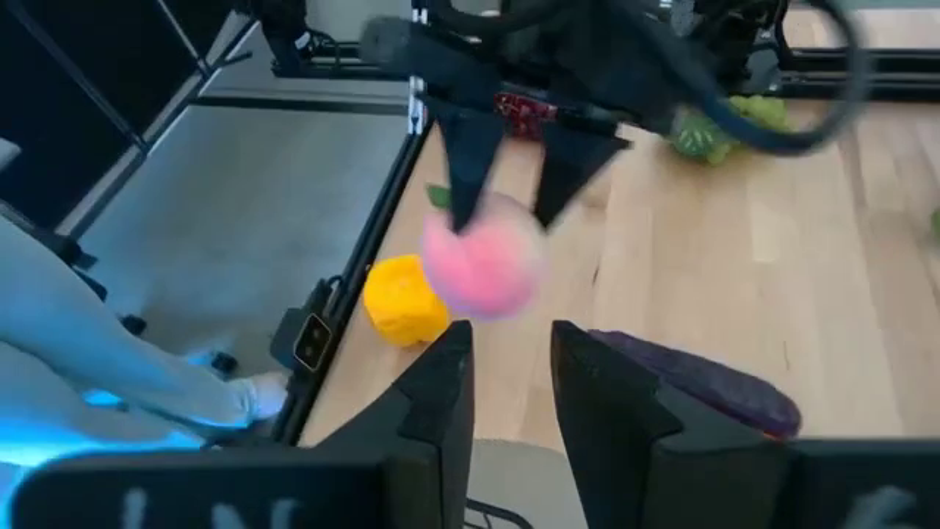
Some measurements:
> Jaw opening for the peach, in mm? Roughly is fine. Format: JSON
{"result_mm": 71}
